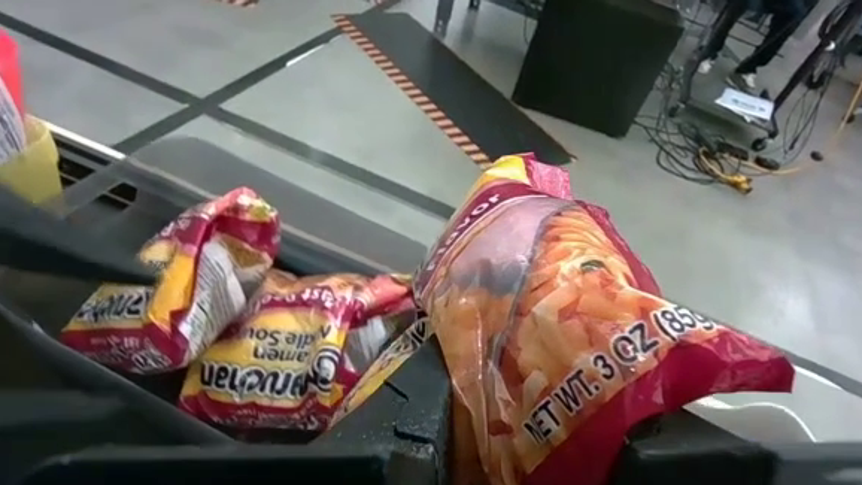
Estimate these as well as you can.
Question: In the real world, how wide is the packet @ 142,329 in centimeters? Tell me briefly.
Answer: Best guess: 5.2 cm.

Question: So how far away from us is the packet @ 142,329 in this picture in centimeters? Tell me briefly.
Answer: Maybe 22.3 cm.

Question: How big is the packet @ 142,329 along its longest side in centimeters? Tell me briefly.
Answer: 10.9 cm.

